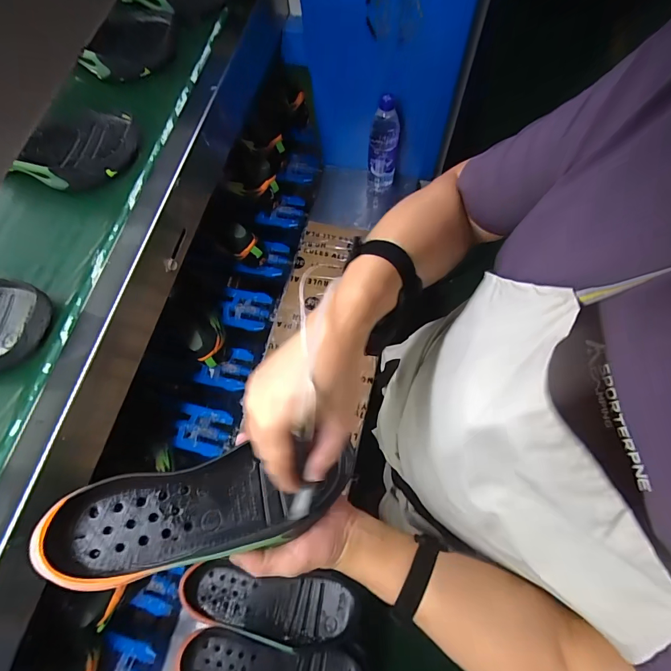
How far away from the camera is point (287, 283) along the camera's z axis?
2.904 ft

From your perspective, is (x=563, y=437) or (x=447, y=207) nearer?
(x=563, y=437)

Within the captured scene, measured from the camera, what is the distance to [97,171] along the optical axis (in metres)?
0.461

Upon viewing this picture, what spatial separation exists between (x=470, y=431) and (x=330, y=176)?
0.974 metres

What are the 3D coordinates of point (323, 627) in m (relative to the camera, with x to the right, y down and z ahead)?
(-0.018, 0.458, 0.579)

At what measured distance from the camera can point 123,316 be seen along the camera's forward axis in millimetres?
816

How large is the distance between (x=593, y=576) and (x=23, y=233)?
0.649 m

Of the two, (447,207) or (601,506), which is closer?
(601,506)

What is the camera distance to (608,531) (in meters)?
0.194

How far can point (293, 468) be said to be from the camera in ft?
0.940

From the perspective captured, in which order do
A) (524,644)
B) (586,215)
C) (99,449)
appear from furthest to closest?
(99,449) > (524,644) > (586,215)

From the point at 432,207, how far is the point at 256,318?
0.617 m

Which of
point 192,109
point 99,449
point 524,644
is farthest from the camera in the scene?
point 99,449

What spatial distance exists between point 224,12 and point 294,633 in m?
1.008

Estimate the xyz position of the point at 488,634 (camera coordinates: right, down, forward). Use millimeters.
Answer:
(140, 274, 338)

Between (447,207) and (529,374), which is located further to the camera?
(447,207)

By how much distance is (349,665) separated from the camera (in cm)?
58.1

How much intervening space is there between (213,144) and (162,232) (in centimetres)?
30.8

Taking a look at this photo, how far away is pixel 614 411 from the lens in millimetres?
197

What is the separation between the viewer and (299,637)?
570 millimetres

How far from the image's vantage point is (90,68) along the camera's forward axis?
545 mm

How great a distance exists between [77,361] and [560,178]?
556 mm

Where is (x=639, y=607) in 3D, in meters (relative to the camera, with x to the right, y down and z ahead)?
(0.160, 0.143, 0.194)
